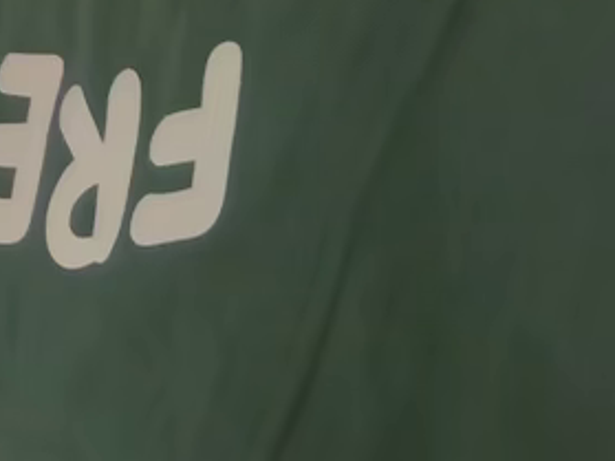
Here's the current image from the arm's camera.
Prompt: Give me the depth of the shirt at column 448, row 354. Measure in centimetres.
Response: The camera is 24.3 cm from the shirt at column 448, row 354.

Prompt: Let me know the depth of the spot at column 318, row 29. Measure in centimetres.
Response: Around 29.0 cm.

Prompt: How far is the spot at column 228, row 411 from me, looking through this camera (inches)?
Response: Looks like 11.1 in.

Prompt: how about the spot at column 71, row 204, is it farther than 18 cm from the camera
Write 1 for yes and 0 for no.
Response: 1

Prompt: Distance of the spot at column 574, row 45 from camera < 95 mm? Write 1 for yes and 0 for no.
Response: 0

